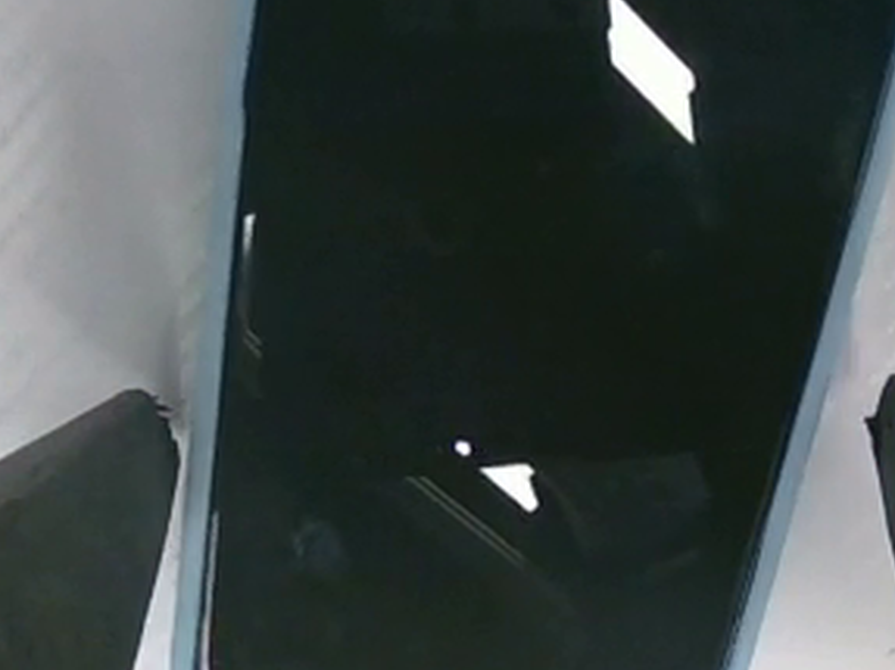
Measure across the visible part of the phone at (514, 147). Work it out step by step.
Real size ≈ 7.8 cm
Opposite edges: (242, 117), (881, 189)
Apparent size = sqrt((881 - 242)^2 + (189 - 117)^2) = 643 px
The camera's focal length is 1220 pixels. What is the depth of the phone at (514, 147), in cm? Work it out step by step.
Depth = focal length * real size / apparent size = 1220 * 7.8 / 643 = 14.8 cm
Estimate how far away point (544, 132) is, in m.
0.142
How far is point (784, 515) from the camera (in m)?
0.167
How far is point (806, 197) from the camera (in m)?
0.149
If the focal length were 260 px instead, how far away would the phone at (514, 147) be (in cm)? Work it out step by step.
Depth = focal length * real size / apparent size = 260 * 7.8 / 643 = 3.2 cm
